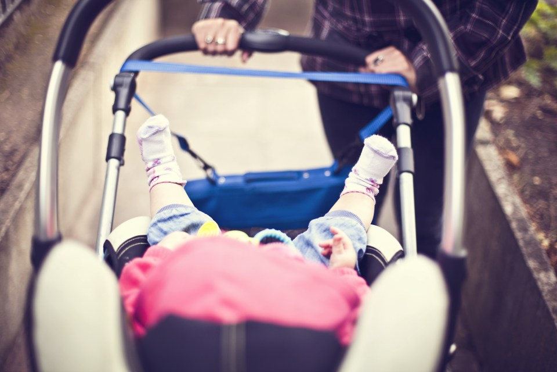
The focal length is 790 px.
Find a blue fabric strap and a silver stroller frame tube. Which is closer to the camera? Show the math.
Blue fabric strap: at (266, 73), depth ≈ 137.4 cm
Silver stroller frame tube: at (452, 164), depth ≈ 108.9 cm
Depths: 108.9 < 137.4
Answer: silver stroller frame tube
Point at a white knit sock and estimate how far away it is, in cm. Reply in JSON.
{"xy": [158, 152], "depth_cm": 139.8}
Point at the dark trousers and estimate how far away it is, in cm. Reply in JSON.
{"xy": [424, 157], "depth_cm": 156.4}
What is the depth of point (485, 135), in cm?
205.5
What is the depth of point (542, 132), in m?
2.069
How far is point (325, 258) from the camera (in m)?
1.308
